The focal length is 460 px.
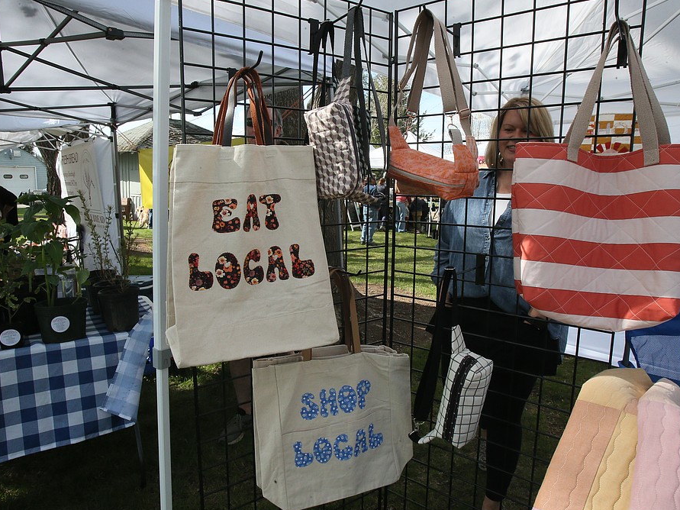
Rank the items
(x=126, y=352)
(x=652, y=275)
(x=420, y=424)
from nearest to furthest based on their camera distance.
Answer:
(x=652, y=275) → (x=126, y=352) → (x=420, y=424)

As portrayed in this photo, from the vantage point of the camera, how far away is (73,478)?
2.50m

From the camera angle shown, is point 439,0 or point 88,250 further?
point 88,250

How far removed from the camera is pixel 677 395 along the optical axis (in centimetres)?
89

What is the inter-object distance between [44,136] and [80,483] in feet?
30.6

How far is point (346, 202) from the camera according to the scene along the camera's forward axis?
4.55ft

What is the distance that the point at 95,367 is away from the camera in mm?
2128

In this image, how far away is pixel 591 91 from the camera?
3.29 ft

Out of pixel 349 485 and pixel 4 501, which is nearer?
pixel 349 485

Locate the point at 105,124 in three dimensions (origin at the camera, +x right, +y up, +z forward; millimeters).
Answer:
(-2457, 1369, 4747)

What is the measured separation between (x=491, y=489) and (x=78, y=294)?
195 cm

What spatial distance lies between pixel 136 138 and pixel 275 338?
47.6 ft

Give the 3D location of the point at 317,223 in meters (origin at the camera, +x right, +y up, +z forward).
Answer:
(-0.05, 0.08, 1.12)

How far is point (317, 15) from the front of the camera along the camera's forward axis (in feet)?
6.21

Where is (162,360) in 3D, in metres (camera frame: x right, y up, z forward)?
(-0.46, -0.27, 1.18)

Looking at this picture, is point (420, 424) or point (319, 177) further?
point (420, 424)

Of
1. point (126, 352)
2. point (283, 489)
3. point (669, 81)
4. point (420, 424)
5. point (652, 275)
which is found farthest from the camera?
point (669, 81)

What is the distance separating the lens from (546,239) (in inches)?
40.7

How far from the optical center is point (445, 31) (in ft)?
4.43

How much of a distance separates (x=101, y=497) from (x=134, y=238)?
4.34 ft

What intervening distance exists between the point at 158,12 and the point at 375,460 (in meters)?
1.33

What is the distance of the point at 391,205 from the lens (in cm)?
154

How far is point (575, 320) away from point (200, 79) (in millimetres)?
4031
